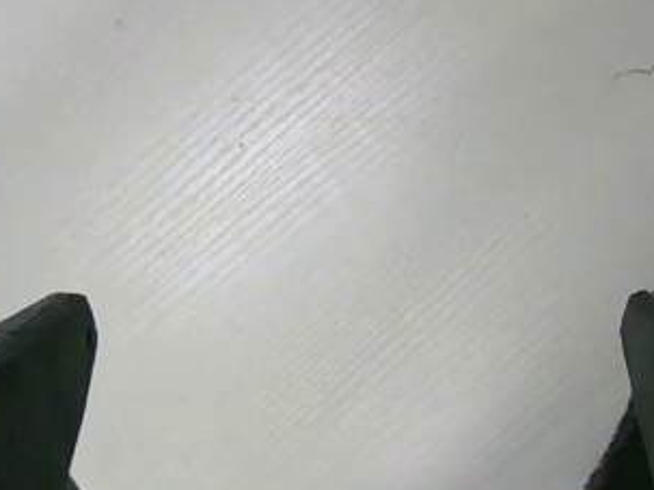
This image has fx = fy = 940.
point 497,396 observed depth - 382 mm
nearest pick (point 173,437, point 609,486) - point 609,486
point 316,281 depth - 405 mm
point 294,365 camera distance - 408 mm
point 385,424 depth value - 396 mm
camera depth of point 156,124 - 429 mm
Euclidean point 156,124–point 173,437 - 142 mm
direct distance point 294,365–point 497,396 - 88 mm
